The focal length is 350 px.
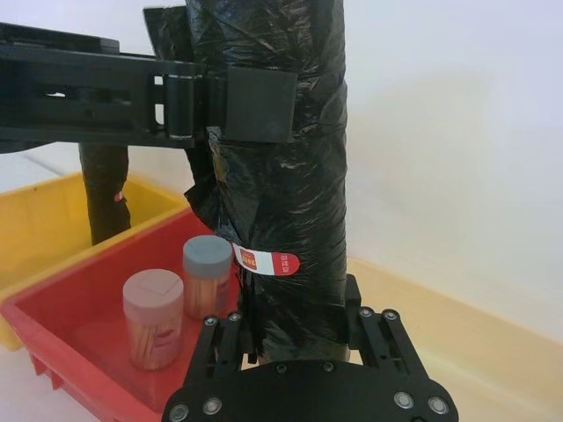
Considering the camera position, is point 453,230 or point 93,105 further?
point 453,230

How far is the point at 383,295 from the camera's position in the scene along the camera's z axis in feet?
1.099

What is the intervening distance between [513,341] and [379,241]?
0.445 feet

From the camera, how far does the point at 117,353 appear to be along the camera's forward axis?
0.303 meters

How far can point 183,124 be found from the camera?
0.311 feet

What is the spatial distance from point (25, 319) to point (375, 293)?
0.292m

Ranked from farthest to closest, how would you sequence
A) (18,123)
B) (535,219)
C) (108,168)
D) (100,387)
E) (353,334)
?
(108,168) > (535,219) > (100,387) > (353,334) > (18,123)

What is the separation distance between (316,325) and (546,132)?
0.214 meters

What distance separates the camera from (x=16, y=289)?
0.271 metres

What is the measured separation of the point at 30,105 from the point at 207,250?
245 mm

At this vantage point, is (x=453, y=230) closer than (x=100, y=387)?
No

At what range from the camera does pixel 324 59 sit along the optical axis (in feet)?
0.291

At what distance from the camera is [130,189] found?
450 millimetres

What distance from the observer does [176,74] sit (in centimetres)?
8.9

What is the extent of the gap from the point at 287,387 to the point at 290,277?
3.9cm

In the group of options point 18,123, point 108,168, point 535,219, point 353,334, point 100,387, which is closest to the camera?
point 18,123

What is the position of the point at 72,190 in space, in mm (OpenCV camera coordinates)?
(-260, -27, 436)

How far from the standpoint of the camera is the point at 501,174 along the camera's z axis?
0.256 meters

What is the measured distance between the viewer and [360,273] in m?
0.348

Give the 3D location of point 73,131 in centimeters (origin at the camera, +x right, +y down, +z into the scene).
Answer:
(-5.4, -2.1, 9.1)

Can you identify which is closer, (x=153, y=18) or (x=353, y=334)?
(x=153, y=18)

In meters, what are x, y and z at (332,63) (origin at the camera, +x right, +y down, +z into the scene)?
(0.014, -0.039, 0.091)

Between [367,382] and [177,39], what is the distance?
11.9 cm
